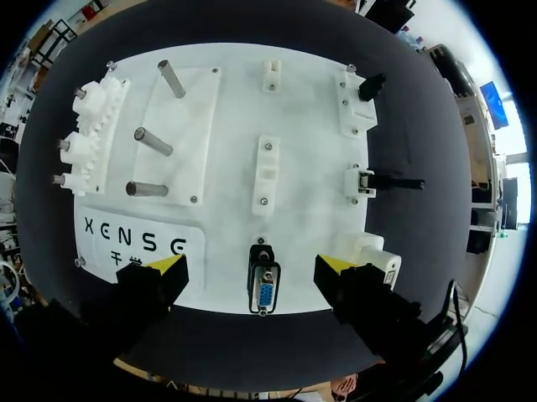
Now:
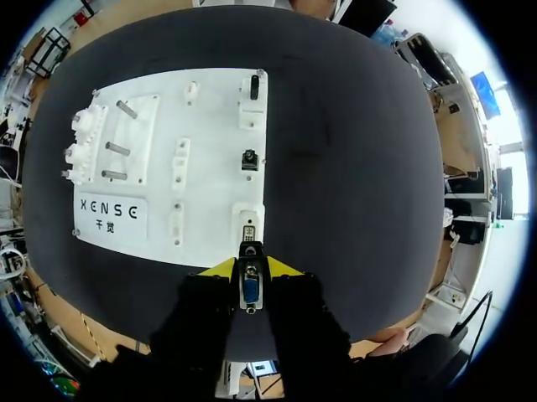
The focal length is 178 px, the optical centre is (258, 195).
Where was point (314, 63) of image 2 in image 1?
[386, 70]
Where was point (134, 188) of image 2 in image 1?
[180, 210]
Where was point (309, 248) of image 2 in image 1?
hidden
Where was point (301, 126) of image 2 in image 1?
[391, 141]
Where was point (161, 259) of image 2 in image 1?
[225, 309]
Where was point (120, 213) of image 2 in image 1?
[153, 246]
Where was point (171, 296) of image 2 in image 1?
[231, 346]
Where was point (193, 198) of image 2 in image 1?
[284, 229]
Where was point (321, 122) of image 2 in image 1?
[404, 138]
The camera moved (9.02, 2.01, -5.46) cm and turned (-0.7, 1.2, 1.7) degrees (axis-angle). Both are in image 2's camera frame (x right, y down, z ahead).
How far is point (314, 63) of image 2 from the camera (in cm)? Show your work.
In image 1: (386, 70)
Lens distortion: too large to triangulate
Estimated depth ≈ 21.3 cm
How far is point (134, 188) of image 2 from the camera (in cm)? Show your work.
In image 1: (180, 210)
Lens distortion: too large to triangulate
Estimated depth ≈ 18.0 cm
